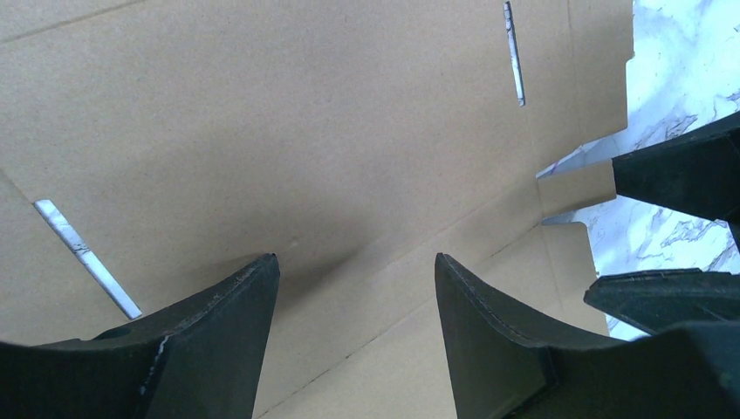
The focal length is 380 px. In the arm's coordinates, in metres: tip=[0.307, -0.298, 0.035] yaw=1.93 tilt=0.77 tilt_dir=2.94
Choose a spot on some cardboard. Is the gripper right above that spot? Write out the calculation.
Cardboard: at (309, 131)
Going straight down, the gripper lands at: (335, 247)
Gap right in the picture ≈ -0.010 m
Gap up in the picture ≈ 0.050 m
Picture right, in the arm's axes = (cos(yaw), sin(yaw)) = (cos(1.93), sin(1.93)) = (-0.352, 0.936)
Picture up, in the arm's axes = (-sin(yaw), cos(yaw)) = (-0.936, -0.352)
Move = gap right × picture right + gap up × picture up = -0.010 × (-0.352, 0.936) + 0.050 × (-0.936, -0.352) = (-0.043, -0.027) m
Goal = tip + move = (0.307, -0.298) + (-0.043, -0.027) = (0.264, -0.325) m
Length of the move = √((-0.043)² + (-0.027)²) = 0.051 m
Lined up (within 0.02 m)? 0.051 ≥ 0.02, so no
